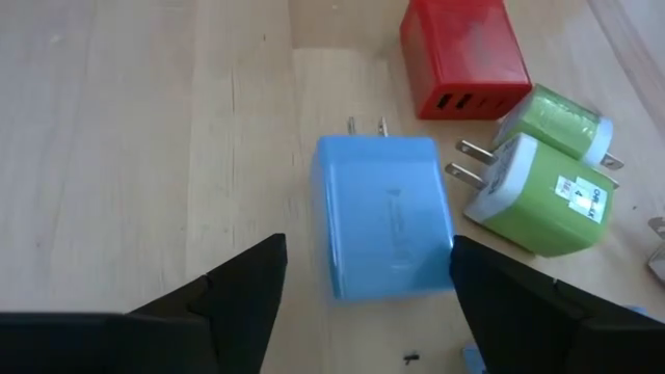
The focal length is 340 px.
depth of the spot at pixel (x=578, y=25): 0.20 meters
depth of the spot at pixel (x=526, y=340): 0.07 meters
depth of the spot at pixel (x=602, y=203): 0.12 meters
depth of the spot at pixel (x=619, y=272): 0.14 meters
depth of the spot at pixel (x=489, y=50): 0.15 meters
